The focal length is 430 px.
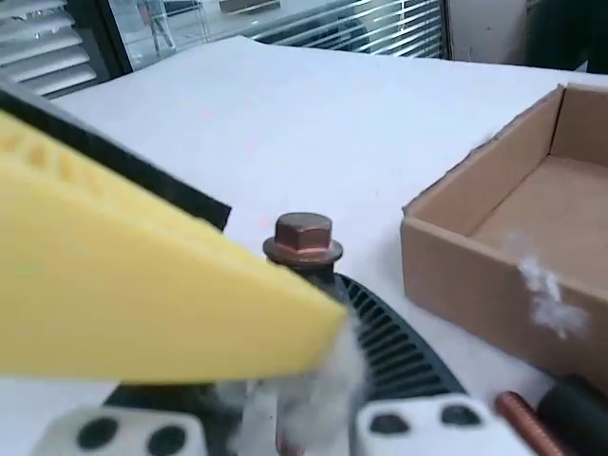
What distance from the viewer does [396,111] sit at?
13.97 inches

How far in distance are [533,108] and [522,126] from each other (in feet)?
0.051

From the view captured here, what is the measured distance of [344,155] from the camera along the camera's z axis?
0.300 meters

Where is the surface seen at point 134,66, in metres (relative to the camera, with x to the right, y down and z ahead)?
(-0.247, -0.223, 0.591)

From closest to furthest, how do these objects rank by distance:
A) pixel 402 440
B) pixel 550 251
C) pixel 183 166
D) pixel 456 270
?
pixel 402 440
pixel 456 270
pixel 550 251
pixel 183 166

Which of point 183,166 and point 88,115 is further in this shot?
point 88,115

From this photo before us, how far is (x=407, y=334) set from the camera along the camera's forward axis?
98 millimetres

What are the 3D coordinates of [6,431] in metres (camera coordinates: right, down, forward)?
(-0.109, 0.072, 0.150)

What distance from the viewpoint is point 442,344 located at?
15.7 centimetres

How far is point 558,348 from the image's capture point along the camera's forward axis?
12.5 cm

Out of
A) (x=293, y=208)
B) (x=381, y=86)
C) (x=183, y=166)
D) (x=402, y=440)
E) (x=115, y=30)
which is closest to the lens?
(x=402, y=440)

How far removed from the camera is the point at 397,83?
0.414 m

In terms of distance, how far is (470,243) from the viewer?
0.429ft

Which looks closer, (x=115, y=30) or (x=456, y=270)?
(x=456, y=270)

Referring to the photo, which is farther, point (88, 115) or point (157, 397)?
point (88, 115)

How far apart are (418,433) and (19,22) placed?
0.609 m

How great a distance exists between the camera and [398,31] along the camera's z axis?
844 mm

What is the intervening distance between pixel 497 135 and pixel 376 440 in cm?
16.4

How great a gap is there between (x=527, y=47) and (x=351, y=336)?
1.321 metres

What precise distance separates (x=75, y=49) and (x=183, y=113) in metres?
0.227

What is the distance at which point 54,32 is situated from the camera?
0.510 meters

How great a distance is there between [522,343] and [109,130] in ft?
1.287

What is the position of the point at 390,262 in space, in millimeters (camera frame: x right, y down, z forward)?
(36, 16, 200)
